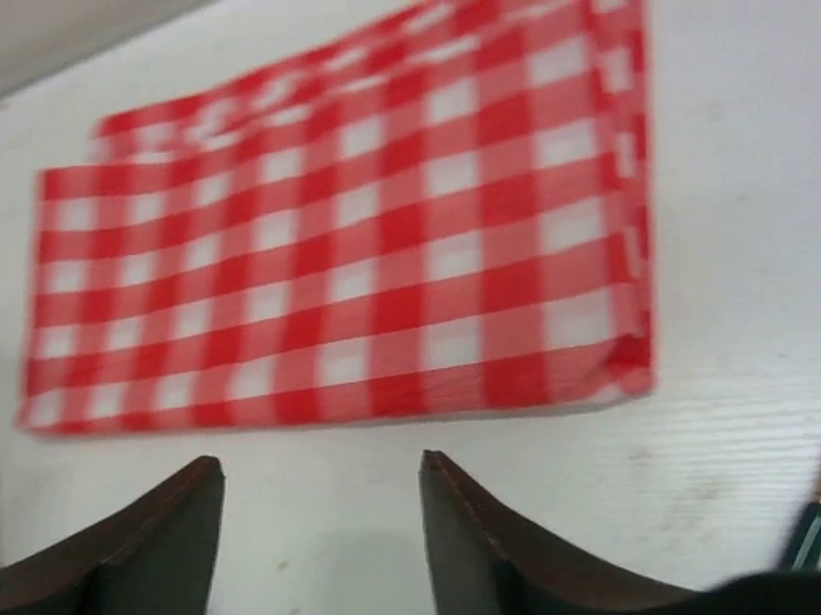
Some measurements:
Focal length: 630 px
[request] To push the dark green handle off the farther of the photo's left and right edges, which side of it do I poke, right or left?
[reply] Right
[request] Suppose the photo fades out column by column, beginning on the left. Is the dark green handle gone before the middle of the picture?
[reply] No
